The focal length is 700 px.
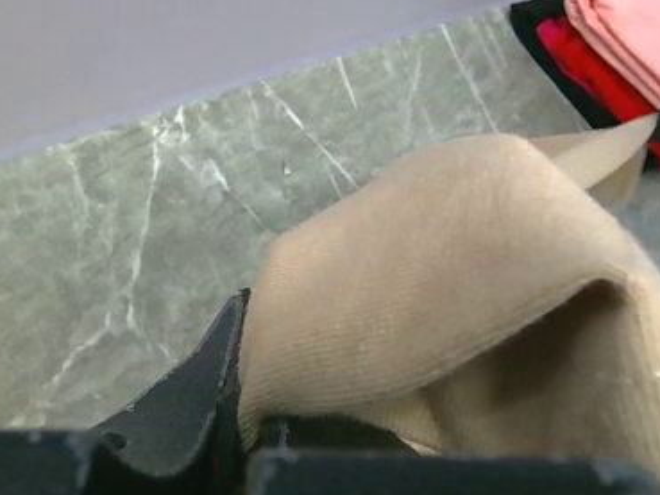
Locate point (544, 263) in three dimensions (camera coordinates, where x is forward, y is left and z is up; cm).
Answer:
(9.9, -3.0, -0.2)

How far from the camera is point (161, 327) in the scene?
0.50 metres

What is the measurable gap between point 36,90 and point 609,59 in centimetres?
55.9

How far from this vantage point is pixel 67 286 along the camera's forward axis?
48.5 centimetres

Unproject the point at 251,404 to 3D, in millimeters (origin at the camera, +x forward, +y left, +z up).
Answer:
(90, 10, -20)

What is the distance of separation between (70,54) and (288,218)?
0.690 feet

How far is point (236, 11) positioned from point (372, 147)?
0.18 metres

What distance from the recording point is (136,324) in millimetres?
492

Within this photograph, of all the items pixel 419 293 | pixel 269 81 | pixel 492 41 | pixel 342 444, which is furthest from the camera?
pixel 492 41

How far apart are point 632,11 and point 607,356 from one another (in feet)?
2.37

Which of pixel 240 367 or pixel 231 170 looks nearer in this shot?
pixel 240 367

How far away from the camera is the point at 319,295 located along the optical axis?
0.11 metres

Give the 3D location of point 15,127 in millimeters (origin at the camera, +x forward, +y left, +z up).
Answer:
(500, 231, 88)

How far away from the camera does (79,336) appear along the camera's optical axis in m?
0.47

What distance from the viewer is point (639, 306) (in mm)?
103

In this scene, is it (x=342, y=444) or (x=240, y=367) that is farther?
(x=240, y=367)

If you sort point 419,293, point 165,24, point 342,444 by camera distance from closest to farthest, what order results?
point 342,444, point 419,293, point 165,24

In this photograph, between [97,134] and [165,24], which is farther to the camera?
[97,134]

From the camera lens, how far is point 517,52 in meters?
0.79

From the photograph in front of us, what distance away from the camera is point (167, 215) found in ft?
1.77

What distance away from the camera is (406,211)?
11.1 centimetres

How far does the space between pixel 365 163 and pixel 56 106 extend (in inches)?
10.58

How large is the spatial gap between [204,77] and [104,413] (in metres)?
0.29
